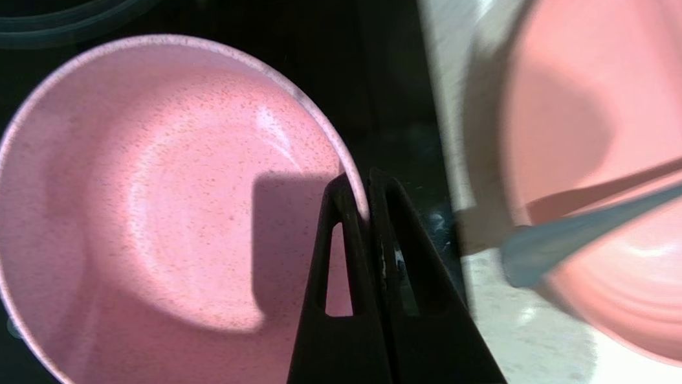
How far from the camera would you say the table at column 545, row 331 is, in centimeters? about 20.6 cm
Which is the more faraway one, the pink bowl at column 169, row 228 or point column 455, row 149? point column 455, row 149
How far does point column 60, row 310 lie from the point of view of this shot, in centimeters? about 14.3 cm
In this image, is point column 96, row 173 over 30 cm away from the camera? no
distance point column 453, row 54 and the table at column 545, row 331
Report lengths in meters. about 0.140 m
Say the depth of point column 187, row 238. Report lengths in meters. about 0.167 m
